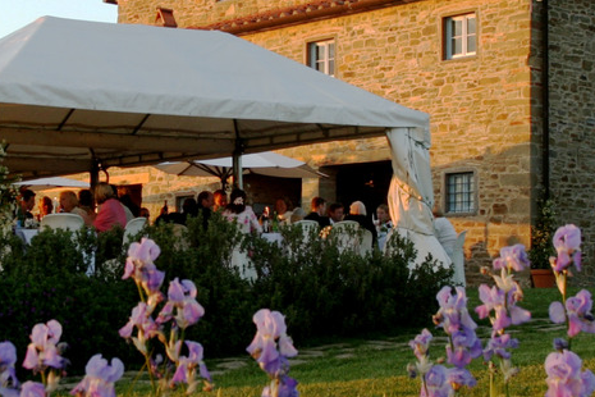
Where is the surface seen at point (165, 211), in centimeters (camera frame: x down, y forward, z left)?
(15, 1292, 149)

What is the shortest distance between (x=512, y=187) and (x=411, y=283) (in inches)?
358

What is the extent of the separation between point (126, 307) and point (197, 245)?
1118 mm

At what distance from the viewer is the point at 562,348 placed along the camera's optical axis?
107 inches

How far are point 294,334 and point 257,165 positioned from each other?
8658mm

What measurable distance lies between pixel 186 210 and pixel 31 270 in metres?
2.72

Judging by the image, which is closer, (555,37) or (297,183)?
(555,37)

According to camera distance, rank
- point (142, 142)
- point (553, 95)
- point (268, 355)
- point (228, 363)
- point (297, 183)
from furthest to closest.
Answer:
point (297, 183), point (553, 95), point (142, 142), point (228, 363), point (268, 355)

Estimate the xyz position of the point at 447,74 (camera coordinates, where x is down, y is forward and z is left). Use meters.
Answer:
(-2.21, 20.76, -2.64)

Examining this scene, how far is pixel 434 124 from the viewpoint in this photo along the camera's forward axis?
822 inches

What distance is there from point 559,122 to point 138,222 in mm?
11726

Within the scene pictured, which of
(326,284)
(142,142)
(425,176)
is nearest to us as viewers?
(326,284)

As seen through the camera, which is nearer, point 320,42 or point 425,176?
point 425,176

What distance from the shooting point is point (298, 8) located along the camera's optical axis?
22.7 meters

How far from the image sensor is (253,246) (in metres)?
9.60

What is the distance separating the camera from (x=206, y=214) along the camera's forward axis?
1011 cm

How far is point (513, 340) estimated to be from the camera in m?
3.17

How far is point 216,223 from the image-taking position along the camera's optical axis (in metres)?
9.28

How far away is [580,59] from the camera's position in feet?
66.5

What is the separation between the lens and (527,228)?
19.3 metres

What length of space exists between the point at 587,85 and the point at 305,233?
37.5ft

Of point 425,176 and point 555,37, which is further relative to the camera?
point 555,37

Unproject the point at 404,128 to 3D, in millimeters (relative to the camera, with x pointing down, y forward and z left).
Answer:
(-700, 11606, -1062)
